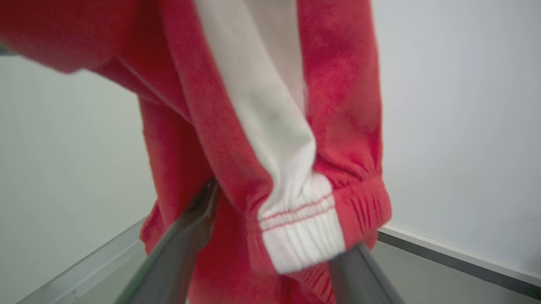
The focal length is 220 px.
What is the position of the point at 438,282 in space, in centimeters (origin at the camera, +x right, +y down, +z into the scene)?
(41.3, 31.7, 49.2)

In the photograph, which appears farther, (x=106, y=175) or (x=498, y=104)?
(x=106, y=175)

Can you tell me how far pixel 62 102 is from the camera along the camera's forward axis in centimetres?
47.0

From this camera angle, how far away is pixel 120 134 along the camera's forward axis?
23.71 inches

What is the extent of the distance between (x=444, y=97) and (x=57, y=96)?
2.634ft

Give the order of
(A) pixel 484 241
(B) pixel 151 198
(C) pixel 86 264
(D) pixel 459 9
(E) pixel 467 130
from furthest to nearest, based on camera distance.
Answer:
(B) pixel 151 198 > (C) pixel 86 264 > (A) pixel 484 241 > (E) pixel 467 130 > (D) pixel 459 9

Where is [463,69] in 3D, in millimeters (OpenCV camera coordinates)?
(333, -143, 376)

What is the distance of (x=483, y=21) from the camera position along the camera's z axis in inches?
13.20

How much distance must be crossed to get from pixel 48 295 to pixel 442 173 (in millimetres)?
982

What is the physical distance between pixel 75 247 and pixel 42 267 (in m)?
0.081

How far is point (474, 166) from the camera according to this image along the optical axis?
16.68 inches

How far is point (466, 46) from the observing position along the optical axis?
362 millimetres

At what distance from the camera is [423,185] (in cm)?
50.4

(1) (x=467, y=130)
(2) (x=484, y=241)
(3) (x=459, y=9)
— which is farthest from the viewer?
(2) (x=484, y=241)

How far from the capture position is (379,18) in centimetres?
42.3

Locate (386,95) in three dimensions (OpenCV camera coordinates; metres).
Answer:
(0.246, -0.120, 0.471)

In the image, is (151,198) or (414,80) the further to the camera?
(151,198)

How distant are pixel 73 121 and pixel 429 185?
85.3cm

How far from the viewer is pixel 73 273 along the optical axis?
51.8 cm

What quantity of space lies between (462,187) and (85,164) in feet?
3.004

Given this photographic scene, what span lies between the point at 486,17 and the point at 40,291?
3.449 ft

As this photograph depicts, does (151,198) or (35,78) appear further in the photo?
(151,198)

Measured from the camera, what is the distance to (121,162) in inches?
24.36
